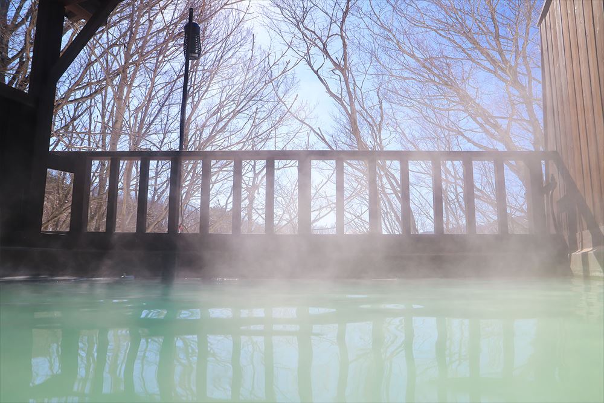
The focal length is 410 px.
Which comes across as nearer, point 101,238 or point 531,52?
point 101,238

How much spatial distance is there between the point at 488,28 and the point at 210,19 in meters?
4.30

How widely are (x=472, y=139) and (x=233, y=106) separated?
12.8 ft

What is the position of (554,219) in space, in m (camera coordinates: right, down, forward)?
(2.10, 0.15, 3.40)

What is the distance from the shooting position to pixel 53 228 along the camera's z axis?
18.2 ft

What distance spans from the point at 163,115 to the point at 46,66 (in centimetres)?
321

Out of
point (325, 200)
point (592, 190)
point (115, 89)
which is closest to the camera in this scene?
point (592, 190)

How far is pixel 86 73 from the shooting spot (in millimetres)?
5652

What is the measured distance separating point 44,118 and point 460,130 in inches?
223

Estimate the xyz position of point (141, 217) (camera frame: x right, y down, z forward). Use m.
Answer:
(-1.31, 0.13, 3.33)

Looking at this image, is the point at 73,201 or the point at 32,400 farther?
the point at 73,201

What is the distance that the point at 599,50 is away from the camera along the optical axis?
2.64 metres

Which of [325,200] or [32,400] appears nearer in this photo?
[32,400]

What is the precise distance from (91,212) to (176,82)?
2.35 metres

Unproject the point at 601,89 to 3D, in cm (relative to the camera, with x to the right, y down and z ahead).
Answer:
(193, -72, 264)

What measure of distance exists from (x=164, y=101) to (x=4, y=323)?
571 cm

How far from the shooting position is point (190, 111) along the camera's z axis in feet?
21.7

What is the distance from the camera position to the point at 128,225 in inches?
252

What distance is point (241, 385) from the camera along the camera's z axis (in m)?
0.71

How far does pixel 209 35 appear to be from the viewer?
6539mm

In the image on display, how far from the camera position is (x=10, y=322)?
1.18m

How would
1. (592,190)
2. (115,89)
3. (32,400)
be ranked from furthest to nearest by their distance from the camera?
(115,89), (592,190), (32,400)

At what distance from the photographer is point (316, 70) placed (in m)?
7.33
